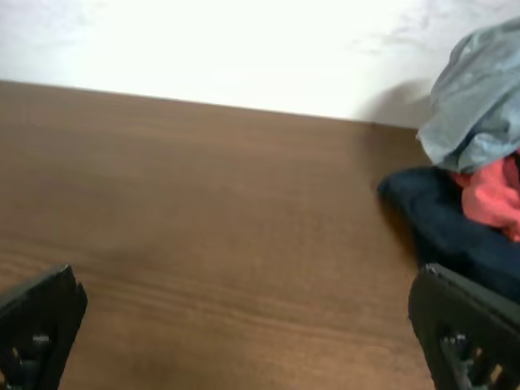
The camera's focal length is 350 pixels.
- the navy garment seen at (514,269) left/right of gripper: right
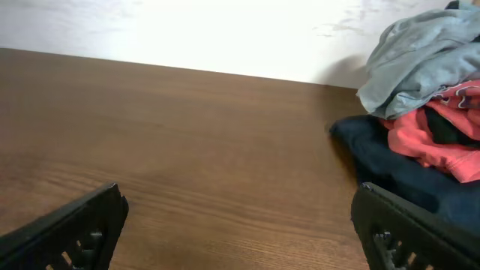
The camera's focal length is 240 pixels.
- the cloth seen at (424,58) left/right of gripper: right
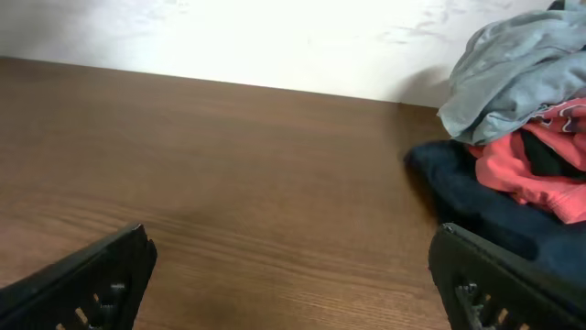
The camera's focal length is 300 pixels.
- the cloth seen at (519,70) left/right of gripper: right
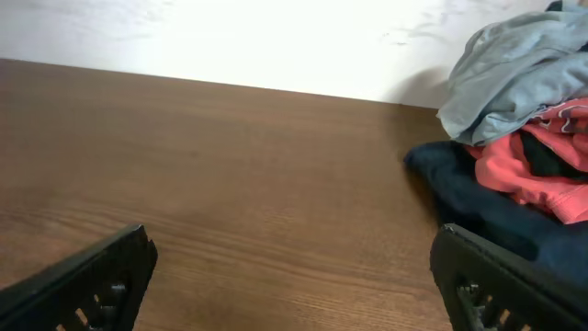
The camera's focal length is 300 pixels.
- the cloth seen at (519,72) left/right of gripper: right
